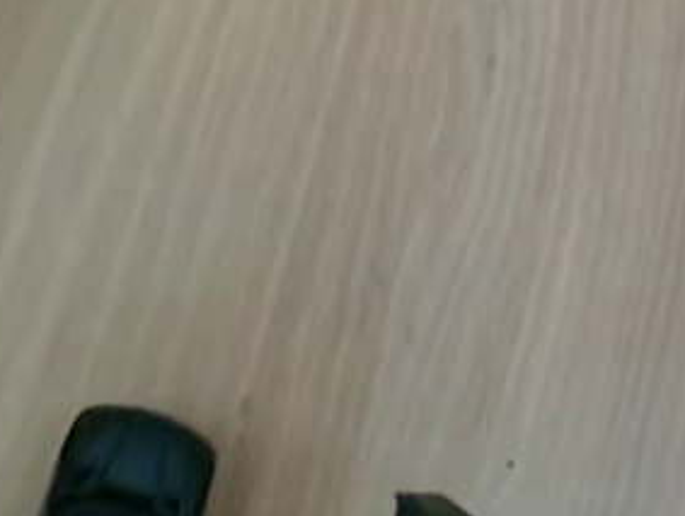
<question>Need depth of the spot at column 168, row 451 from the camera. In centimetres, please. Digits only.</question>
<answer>16.1</answer>
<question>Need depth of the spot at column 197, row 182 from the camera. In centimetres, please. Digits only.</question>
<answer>19.4</answer>
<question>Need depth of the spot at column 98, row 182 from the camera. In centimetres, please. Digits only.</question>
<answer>19.1</answer>
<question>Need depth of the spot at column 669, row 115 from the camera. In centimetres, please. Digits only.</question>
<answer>21.8</answer>
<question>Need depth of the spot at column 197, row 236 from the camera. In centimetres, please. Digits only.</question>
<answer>19.1</answer>
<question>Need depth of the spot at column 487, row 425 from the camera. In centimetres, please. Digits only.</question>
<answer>19.0</answer>
